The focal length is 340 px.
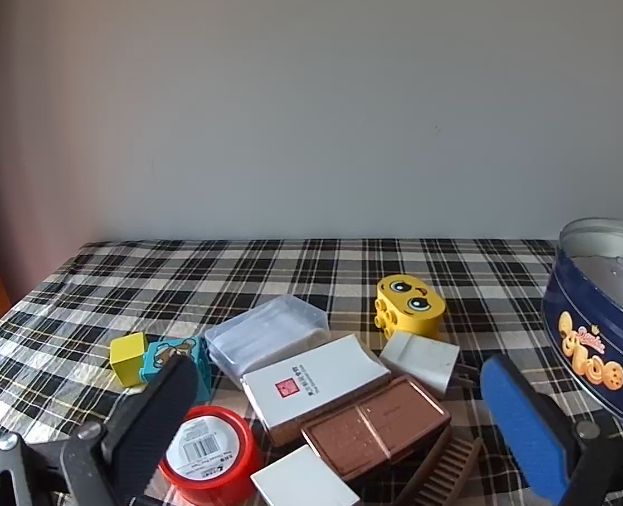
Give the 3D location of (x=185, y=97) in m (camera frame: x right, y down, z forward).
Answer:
(-0.158, -0.190, 0.370)

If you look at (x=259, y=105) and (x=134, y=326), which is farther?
(x=259, y=105)

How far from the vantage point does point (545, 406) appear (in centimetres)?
6.6

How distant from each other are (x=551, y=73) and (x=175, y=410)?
0.46m

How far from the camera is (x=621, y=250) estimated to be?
278mm

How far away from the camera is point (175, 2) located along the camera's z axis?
0.32 m

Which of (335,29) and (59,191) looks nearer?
(335,29)

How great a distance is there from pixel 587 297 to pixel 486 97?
25.9 cm

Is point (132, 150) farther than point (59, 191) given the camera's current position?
No

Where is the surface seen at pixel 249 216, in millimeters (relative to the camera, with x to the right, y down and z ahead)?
(-79, -46, 426)

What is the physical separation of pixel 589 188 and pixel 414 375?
38.2 cm

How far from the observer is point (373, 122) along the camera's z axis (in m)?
0.36

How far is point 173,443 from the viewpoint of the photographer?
0.483 feet

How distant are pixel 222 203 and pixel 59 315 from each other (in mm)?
245

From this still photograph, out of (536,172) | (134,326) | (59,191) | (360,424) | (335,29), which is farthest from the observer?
(59,191)

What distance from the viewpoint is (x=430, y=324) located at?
22.0 centimetres

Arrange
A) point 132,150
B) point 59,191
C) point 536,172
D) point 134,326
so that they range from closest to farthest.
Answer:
point 134,326, point 536,172, point 132,150, point 59,191

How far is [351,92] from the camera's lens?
34.6 centimetres

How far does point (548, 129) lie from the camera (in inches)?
12.70

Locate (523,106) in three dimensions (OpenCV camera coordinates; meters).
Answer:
(0.245, -0.175, 0.318)

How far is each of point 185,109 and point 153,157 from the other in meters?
0.08

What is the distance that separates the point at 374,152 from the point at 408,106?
0.07 meters

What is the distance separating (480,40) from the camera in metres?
0.29
